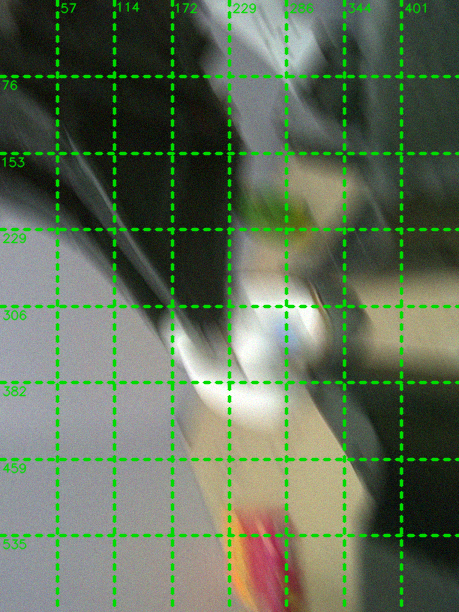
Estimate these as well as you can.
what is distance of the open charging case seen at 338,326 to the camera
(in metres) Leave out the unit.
0.105
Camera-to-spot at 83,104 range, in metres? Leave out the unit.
0.130
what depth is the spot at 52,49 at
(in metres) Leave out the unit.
0.131
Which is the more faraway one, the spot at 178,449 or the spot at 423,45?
spot at 178,449
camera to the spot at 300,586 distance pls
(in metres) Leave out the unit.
0.511
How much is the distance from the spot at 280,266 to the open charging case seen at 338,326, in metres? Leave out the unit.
0.566
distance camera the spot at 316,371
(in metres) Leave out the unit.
0.104
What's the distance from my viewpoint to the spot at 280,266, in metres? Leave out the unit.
0.664
